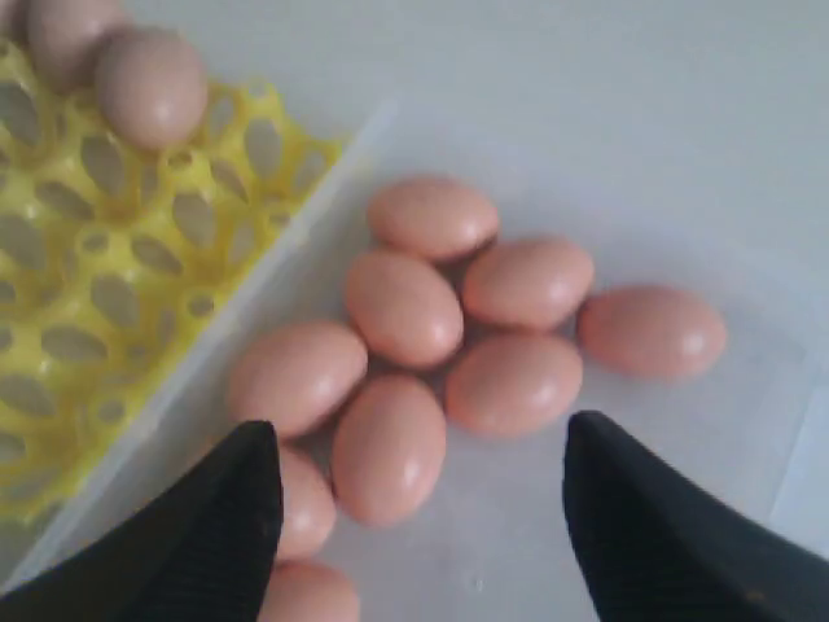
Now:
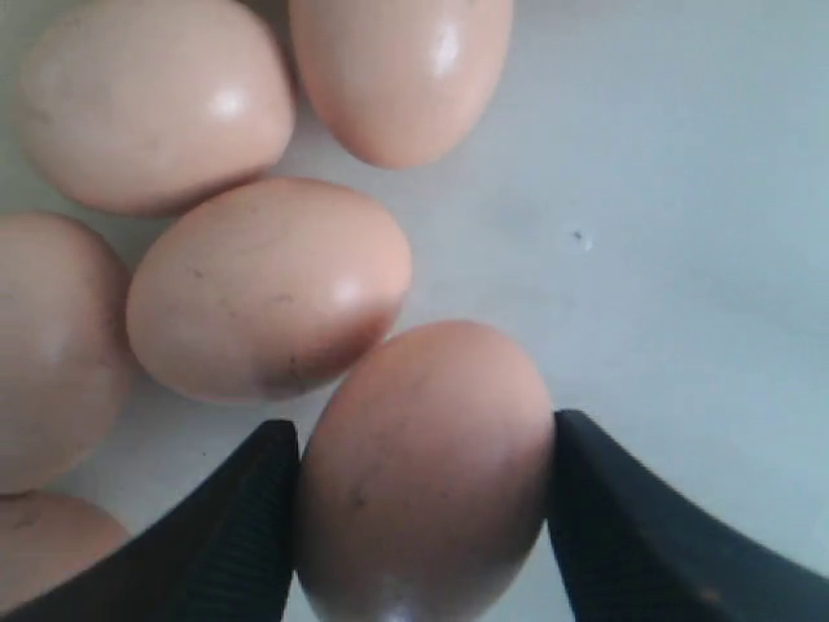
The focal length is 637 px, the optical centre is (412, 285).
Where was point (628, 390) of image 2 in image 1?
out of view
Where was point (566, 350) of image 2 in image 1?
out of view
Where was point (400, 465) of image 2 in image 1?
out of view
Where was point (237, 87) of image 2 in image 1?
[309, 505]
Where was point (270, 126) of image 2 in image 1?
[319, 525]
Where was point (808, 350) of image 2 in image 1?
out of view
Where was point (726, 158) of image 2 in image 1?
[556, 568]
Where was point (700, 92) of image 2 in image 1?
[545, 526]
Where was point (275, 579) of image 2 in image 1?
on the gripper
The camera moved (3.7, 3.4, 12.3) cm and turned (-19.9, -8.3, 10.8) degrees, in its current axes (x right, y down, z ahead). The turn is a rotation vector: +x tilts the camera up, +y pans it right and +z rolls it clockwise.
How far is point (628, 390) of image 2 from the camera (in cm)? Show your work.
Same point in image 1: out of view, so can't triangulate
Depth ≈ 15.2 cm
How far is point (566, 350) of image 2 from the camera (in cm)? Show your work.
Same point in image 1: out of view, so can't triangulate
Depth ≈ 15.3 cm
